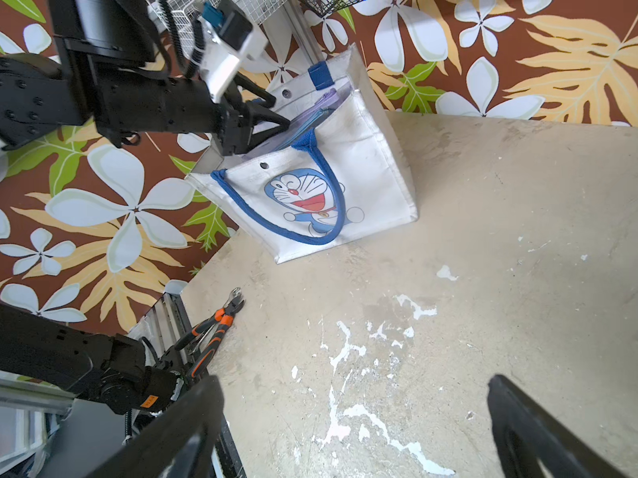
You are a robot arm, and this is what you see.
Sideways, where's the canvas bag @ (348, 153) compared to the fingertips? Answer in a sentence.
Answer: Lining my fingers up with the canvas bag takes a sideways move of 1.0 centimeters left.
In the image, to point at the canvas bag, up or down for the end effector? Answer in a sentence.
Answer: In the wrist camera frame, the gripper points at the canvas bag by going up.
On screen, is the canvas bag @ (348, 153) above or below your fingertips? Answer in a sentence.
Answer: In the image, the canvas bag @ (348, 153) is above the fingertips.
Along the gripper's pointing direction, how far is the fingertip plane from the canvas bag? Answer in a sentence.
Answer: Moving straight along its axis, the tool tip reaches the level of the canvas bag after 33.0 centimeters.
